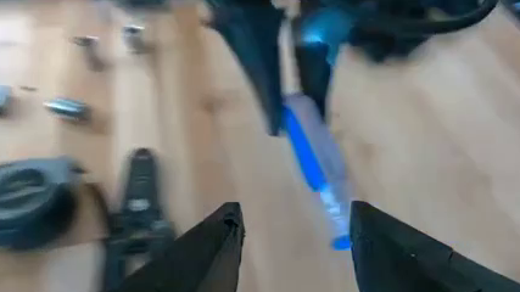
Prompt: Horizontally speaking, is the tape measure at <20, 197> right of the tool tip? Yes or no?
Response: no

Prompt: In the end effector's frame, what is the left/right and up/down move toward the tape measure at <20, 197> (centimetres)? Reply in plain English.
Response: To line the gripper up with the tape measure at <20, 197> in its own frame, it should move 16.2 centimetres left and 5.5 centimetres down.

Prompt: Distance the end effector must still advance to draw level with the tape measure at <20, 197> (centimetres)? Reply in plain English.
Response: Ignoring sideways offset, the tape measure at <20, 197> is ahead of the fingertips along the tool axis by 12.2 centimetres.

